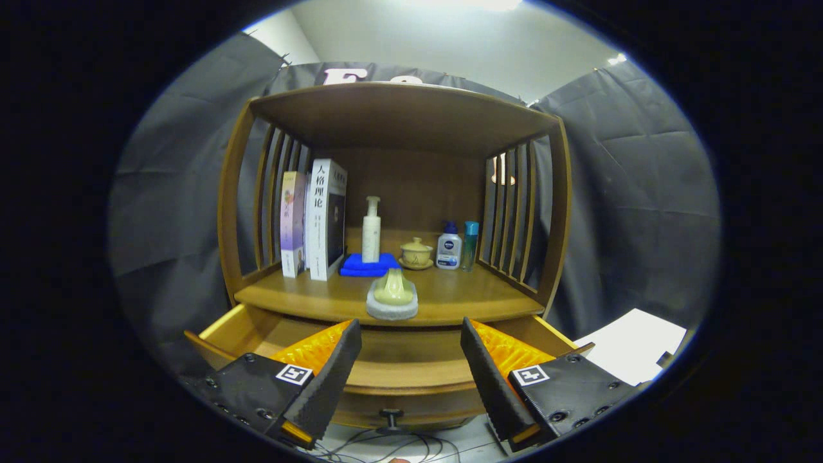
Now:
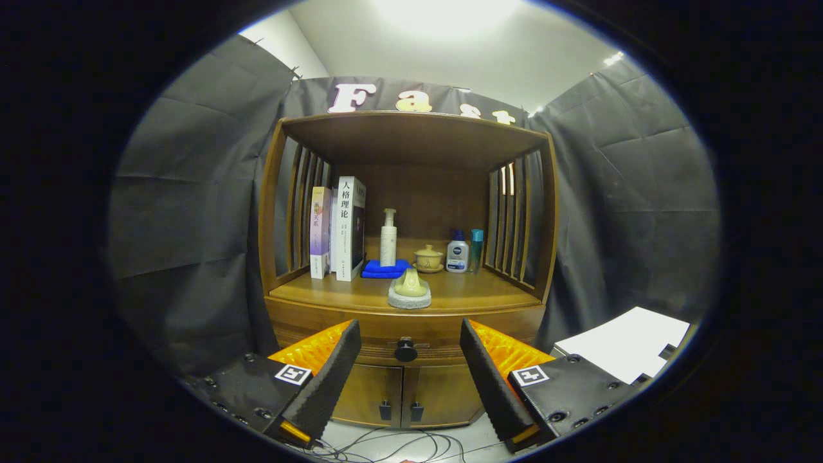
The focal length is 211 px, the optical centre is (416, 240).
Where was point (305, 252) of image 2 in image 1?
[277, 246]
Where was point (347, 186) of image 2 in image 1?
[322, 170]
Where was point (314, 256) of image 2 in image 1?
[285, 251]
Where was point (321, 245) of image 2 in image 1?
[293, 239]
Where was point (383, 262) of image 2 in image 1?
[365, 258]
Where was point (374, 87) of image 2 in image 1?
[365, 72]
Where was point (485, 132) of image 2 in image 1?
[487, 111]
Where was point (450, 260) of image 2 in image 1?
[441, 255]
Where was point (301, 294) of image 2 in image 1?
[270, 295]
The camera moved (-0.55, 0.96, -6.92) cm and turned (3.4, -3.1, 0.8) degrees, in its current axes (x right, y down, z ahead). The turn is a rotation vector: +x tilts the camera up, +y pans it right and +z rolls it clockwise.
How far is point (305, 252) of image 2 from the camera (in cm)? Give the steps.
In image 1: (277, 246)
Lens distortion: too large to triangulate
Depth by eye ≈ 48.8 cm
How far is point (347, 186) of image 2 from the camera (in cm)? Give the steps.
In image 1: (322, 170)
Lens distortion: too large to triangulate
Depth by eye ≈ 44.3 cm
